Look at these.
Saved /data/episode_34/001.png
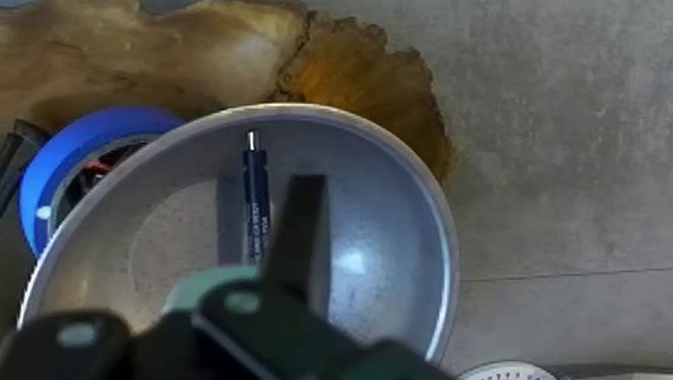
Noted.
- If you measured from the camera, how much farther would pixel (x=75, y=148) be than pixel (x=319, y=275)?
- 29.3 centimetres.
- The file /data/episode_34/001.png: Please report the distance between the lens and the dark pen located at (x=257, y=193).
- 44.2 centimetres.
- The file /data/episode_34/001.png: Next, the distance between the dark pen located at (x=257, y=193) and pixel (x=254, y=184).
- 0.5 centimetres.
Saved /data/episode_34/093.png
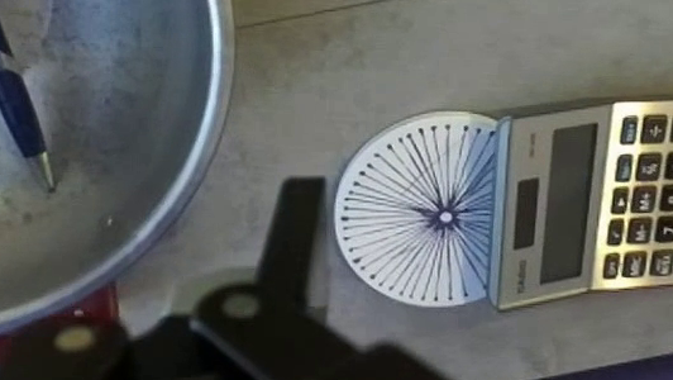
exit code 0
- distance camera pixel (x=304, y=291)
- 12.6 centimetres.
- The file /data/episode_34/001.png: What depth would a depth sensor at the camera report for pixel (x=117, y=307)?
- 44.8 centimetres.
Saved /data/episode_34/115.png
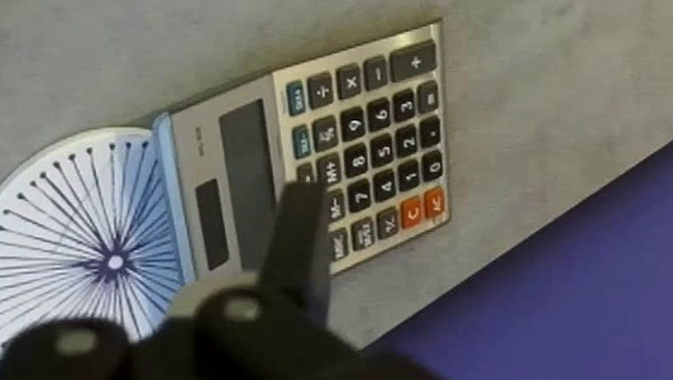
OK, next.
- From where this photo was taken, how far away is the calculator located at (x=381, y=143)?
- 40.1 centimetres.
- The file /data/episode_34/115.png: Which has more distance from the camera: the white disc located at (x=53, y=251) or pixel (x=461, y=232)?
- Pixel (x=461, y=232).
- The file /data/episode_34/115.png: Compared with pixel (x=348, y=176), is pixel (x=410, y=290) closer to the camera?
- No.
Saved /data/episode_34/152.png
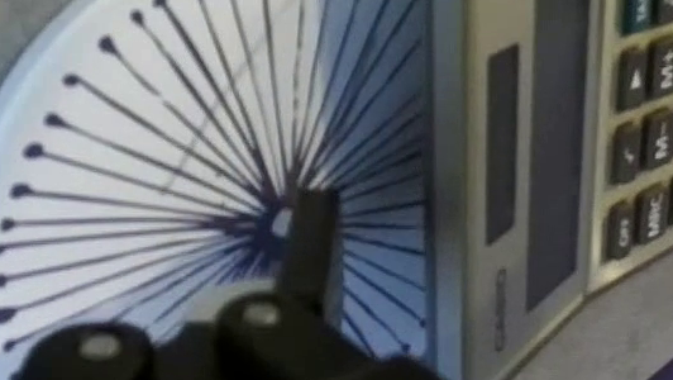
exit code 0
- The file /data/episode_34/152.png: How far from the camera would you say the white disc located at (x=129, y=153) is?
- 14.4 centimetres.
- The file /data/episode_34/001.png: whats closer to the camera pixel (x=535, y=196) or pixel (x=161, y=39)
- Pixel (x=161, y=39).
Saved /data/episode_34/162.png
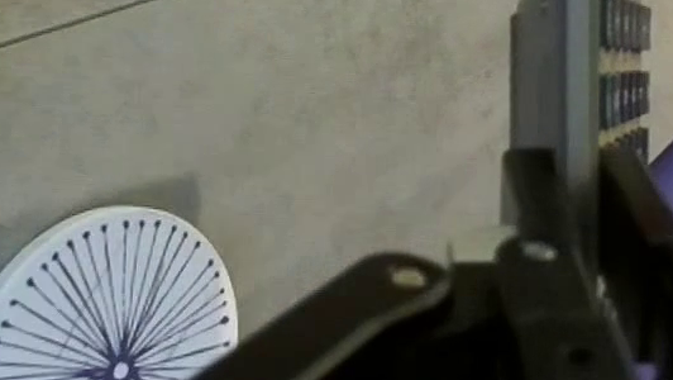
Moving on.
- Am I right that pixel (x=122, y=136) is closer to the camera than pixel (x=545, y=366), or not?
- No.
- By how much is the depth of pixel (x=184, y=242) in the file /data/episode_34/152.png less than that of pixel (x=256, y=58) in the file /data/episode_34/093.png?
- 24.8 centimetres.
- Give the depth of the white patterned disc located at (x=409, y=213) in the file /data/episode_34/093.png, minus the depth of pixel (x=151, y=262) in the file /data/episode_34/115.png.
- 6.3 centimetres.
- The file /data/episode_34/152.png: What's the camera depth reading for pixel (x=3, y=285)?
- 14.2 centimetres.
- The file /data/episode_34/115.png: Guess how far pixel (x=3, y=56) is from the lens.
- 32.2 centimetres.
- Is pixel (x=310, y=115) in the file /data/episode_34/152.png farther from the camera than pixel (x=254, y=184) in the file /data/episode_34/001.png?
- No.
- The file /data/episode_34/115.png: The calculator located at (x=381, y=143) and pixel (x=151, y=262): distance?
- 10.7 centimetres.
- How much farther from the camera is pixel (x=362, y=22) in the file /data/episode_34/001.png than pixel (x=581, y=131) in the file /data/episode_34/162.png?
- 32.3 centimetres.
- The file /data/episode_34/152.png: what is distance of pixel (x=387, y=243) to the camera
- 18.0 centimetres.
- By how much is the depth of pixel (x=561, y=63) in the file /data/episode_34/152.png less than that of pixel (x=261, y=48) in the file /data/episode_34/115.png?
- 20.2 centimetres.
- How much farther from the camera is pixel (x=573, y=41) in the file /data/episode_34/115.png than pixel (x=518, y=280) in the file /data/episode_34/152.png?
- 28.6 centimetres.
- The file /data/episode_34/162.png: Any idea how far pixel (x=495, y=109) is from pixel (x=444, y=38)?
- 6.1 centimetres.
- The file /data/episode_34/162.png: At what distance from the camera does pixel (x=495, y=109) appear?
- 48.3 centimetres.
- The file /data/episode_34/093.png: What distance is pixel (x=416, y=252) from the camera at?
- 44.6 centimetres.
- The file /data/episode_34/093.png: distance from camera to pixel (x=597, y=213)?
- 42.6 centimetres.
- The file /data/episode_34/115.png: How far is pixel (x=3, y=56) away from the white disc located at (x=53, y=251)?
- 7.4 centimetres.
